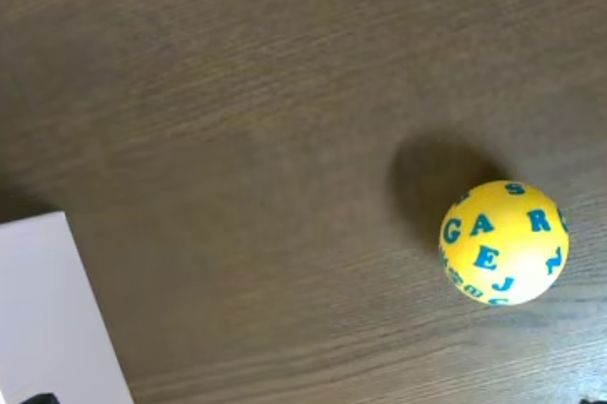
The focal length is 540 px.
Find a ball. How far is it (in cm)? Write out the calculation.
Position in the image: (502, 247)
Opposite edges: (441, 242), (567, 242)
Span in the image = 567 − 441 = 126 px
True span ≈ 6.2 cm
Depth = focal length × true span / span in the image = 540 × 6.2 / 126 = 26.6 cm
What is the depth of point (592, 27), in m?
0.303
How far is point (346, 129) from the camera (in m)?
0.321
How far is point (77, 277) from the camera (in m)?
0.335
